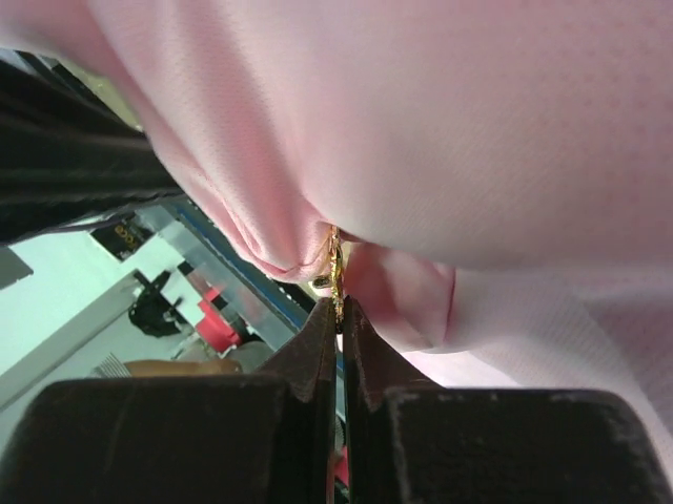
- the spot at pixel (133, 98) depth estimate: 10.7 cm
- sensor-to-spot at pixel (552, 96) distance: 6.1 cm
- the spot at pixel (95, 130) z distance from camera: 12.3 cm
